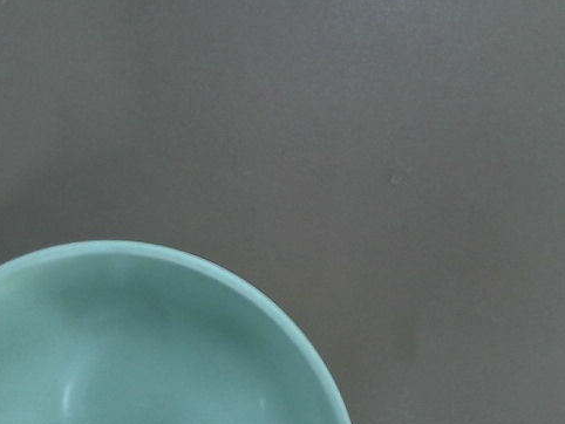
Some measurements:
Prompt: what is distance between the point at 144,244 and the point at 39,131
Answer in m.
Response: ~0.058 m

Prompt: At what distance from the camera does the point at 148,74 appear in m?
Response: ~0.199 m

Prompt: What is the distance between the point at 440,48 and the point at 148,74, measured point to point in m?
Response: ~0.107 m

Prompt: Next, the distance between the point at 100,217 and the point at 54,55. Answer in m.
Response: ~0.063 m

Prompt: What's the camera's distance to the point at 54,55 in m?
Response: ~0.200 m

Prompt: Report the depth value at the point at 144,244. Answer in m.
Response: ~0.201 m

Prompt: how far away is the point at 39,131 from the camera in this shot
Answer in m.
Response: ~0.201 m

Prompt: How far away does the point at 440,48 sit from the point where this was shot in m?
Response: ~0.197 m

